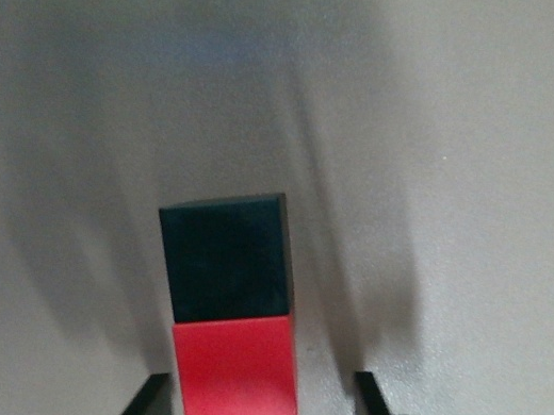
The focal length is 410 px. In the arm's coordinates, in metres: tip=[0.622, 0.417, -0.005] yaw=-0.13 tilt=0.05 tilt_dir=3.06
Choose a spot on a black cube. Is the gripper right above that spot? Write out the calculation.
Black cube: pixel (225, 255)
Going straight down, the gripper lands at: (262, 387)
Gap right in the picture ≈ -0.005 m
Gap up in the picture ≈ 0.060 m
Picture right, in the arm's axes = (cos(yaw), sin(yaw)) = (cos(-0.13), sin(-0.13)) = (0.992, -0.130)
Picture up, in the arm's axes = (-sin(yaw), cos(yaw)) = (0.130, 0.992)
Move = gap right × picture right + gap up × picture up = -0.005 × (0.992, -0.130) + 0.060 × (0.130, 0.992) = (0.003, 0.060) m
Target = tip + move = (0.622, 0.417) + (0.003, 0.060) = (0.625, 0.477) m
Length of the move = √(0.003² + 0.060²) = 0.060 m
Lined up (within 0.02 m)? 0.060 ≥ 0.02, so no
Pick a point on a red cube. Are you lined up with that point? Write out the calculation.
Red cube: pixel (235, 371)
Going straight down, the gripper lands at: (262, 387)
Gap right in the picture ≈ -0.003 m
Gap up in the picture ≈ 0.025 m
Picture right, in the arm's axes = (cos(yaw), sin(yaw)) = (cos(-0.13), sin(-0.13)) = (0.992, -0.130)
Picture up, in the arm's axes = (-sin(yaw), cos(yaw)) = (0.130, 0.992)
Move = gap right × picture right + gap up × picture up = -0.003 × (0.992, -0.130) + 0.025 × (0.130, 0.992) = (0.000, 0.025) m
Target = tip + move = (0.622, 0.417) + (0.000, 0.025) = (0.622, 0.442) m
Length of the move = √(0.000² + 0.025²) = 0.025 m
Lined up (within 0.02 m)? 0.025 ≥ 0.02, so no
